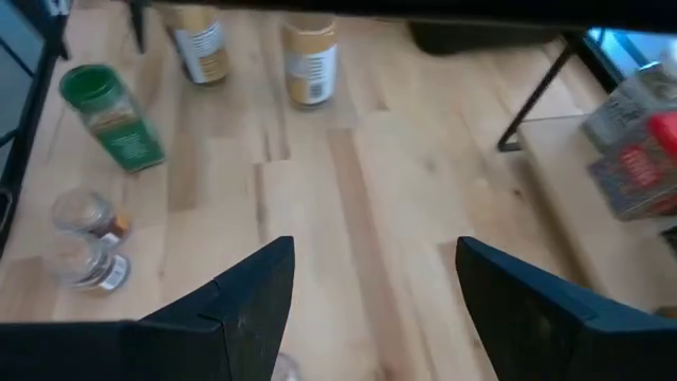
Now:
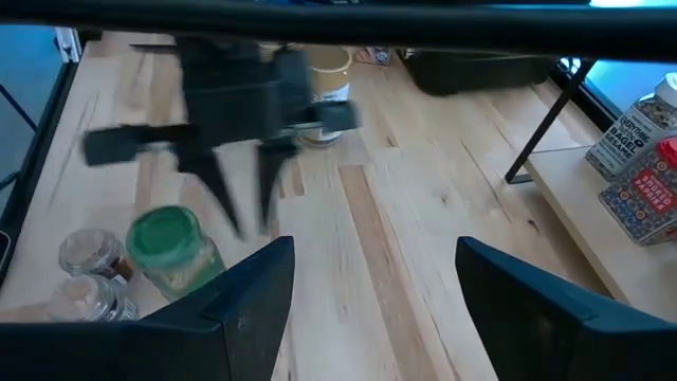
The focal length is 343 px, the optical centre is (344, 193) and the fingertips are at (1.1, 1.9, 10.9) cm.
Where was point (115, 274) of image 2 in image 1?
[106, 232]
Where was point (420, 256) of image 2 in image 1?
[401, 224]
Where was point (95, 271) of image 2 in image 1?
[85, 230]
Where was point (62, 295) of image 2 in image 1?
[57, 251]
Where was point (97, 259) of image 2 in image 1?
[87, 219]
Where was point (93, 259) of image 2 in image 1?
[83, 219]
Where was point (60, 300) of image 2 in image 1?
[55, 255]
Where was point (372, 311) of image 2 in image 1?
[349, 276]
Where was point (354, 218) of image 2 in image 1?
[339, 184]
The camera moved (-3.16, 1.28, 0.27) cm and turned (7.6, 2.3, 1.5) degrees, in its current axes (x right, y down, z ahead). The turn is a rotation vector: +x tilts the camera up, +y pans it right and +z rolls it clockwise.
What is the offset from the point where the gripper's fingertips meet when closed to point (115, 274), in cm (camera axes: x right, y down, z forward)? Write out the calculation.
Same point in image 1: (106, 232)
Lens distortion: small
With the camera's turn undone = (106, 232) rotated by (-7.6, -2.3, -1.5) degrees = (80, 288)
Disparity in x = 80 − 115 = -35 px
Pixels from centre = 80 − 344 = -264 px
Depth = (focal length × move right − pixels from centre × move ahead) / disparity = (343 × (-3.16) − (-264) × 0.27) / (-35) = (-1083.88 − (-71.28)) / (-35) = -1012.6 / (-35) = 28.9 cm
Right of the camera ≈ -19.5 cm
Down from the camera ≈ 6.9 cm
From the fingertips = (right, down, depth) − fingertips = (-19.5, 6.9, 28.9) − (1.1, 1.9, 10.9) = (-20.6, 5.0, 18.0) cm
If I closed now, would that point be between the fingertips? no
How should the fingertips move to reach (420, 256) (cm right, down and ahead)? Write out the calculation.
Same point in image 1: (401, 224)
Lens distortion: small
With the camera's turn undone = (401, 224) rotated by (-7.6, -2.3, -1.5) degrees = (389, 269)
Disparity in x = 389 − 420 = -31 px
Pixels from centre = 389 − 344 = 45 px
Depth = (focal length × move right − pixels from centre × move ahead) / disparity = (343 × (-3.16) − 45 × 0.27) / (-31) = (-1083.88 − 12.15) / (-31) = -1096.03 / (-31) = 35.4 cm
Right of the camera = (x − centre x) × depth / focal length = (420 − 344) × 35.4 / 343 = 7.8 cm
Down from the camera = (y − centre y) × depth / focal length = (256 − 193) × 35.4 / 343 = 6.5 cm
From the fingertips = (right, down, depth) − fingertips = (7.8, 6.5, 35.4) − (1.1, 1.9, 10.9) = (6.7, 4.6, 24.5) cm
If I closed now, would that point be between the fingertips? no
